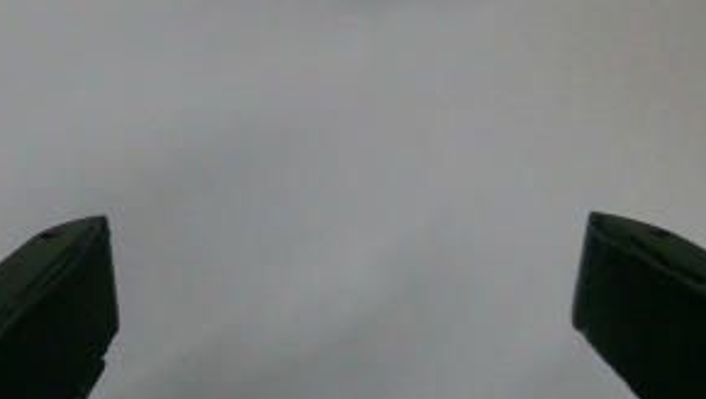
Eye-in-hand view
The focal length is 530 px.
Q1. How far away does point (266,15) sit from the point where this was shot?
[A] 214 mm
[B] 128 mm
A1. [A]

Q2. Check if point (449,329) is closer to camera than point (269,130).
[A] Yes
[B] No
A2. [A]

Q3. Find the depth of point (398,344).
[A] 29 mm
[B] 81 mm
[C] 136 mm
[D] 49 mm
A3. [C]

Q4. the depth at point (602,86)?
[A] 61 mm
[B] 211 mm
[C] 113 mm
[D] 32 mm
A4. [B]

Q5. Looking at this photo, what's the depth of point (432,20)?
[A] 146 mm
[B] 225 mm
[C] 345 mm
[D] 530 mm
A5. [B]

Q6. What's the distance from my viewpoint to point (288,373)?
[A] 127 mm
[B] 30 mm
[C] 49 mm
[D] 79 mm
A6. [A]

